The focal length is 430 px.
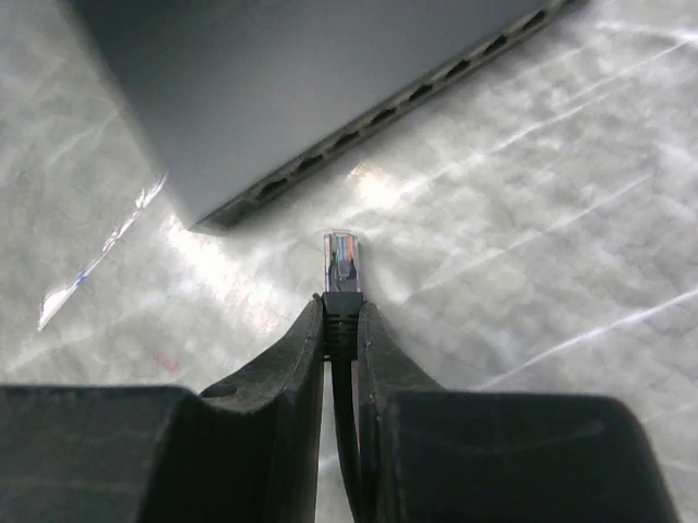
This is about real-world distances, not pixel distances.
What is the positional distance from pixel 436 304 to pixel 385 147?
60 millimetres

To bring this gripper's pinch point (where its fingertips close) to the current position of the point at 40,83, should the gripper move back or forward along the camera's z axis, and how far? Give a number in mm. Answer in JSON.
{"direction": "forward", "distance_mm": 22}

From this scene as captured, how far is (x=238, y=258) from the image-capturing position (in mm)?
161

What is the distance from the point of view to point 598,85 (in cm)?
15.0

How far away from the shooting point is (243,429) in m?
0.047

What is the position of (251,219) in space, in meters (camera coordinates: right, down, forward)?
(-0.040, -0.015, 0.161)

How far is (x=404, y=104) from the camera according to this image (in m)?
0.146

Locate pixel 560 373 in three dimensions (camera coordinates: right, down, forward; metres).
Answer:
(0.071, 0.040, 0.149)

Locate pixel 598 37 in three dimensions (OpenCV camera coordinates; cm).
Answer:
(8.6, -7.9, 15.1)

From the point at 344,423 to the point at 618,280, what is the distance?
0.106 m

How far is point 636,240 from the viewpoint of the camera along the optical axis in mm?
148

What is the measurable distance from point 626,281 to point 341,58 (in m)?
0.122

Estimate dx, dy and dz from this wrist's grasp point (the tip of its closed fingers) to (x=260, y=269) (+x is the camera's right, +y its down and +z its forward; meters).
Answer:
(-0.031, -0.015, 0.011)

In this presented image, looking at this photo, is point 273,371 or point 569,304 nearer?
point 273,371

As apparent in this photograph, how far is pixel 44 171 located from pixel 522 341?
19.5 cm

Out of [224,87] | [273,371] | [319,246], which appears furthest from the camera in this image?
[319,246]

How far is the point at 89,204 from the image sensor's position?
0.168m

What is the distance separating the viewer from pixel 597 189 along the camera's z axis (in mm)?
150

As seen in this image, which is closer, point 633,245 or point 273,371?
point 273,371

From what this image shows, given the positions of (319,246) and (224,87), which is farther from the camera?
(319,246)

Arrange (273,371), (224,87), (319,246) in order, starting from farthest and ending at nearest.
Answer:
(319,246), (224,87), (273,371)

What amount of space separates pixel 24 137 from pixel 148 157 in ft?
0.178

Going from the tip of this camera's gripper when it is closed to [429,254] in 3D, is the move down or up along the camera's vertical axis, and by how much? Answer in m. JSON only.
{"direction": "up", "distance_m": 0.020}

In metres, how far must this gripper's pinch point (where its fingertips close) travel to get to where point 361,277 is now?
0.016

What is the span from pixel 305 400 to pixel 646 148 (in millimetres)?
143

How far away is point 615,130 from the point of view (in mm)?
149

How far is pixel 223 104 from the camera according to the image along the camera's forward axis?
13.7cm
